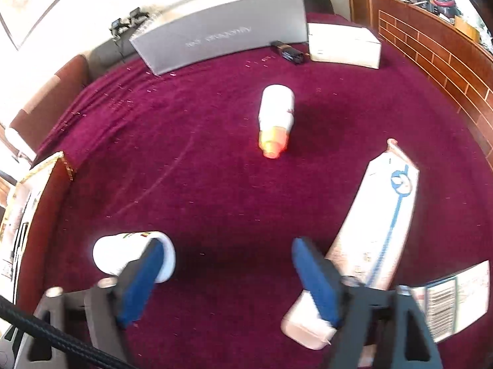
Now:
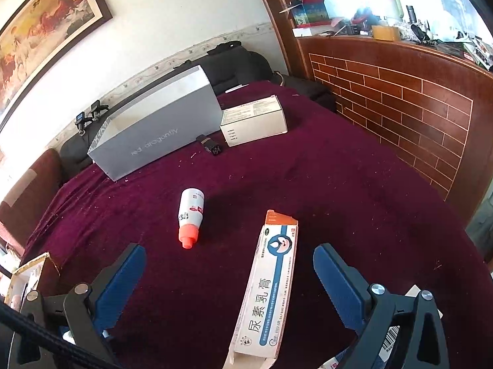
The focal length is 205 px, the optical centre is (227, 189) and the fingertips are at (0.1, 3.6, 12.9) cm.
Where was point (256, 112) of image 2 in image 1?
[349, 35]
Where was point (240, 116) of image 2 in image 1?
[331, 33]
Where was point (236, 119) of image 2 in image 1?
[327, 34]
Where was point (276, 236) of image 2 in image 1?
[397, 172]
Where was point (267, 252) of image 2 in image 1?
[389, 185]
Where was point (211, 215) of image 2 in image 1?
[297, 125]
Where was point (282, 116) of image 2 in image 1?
[378, 50]
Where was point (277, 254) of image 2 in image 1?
[398, 193]
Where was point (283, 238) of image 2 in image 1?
[405, 178]
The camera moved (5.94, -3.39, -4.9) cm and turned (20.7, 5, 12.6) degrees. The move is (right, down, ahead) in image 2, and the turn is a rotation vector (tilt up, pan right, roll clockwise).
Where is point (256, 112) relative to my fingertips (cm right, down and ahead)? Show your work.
Same point in image 1: (349, 35)
Lens distortion: too large to triangulate
Estimated depth ~ 30.3 cm
Right of the camera ~ 4.4 cm
Down from the camera ~ -12.0 cm
Offset = (right, down, depth) - fingertips = (4.4, -12.0, 30.3) - (0.1, 3.6, 12.9) = (4.3, -15.6, 17.4) cm
Would closing now pinch that exact spot? no
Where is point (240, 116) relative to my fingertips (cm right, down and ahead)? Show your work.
Same point in image 1: (331, 33)
Lens distortion: too large to triangulate
Estimated depth ~ 30.8 cm
Right of the camera ~ 2.0 cm
Down from the camera ~ -11.4 cm
Offset = (right, down, depth) - fingertips = (2.0, -11.4, 30.8) - (0.1, 3.6, 12.9) = (1.9, -15.0, 17.9) cm
Would closing now pinch that exact spot? no
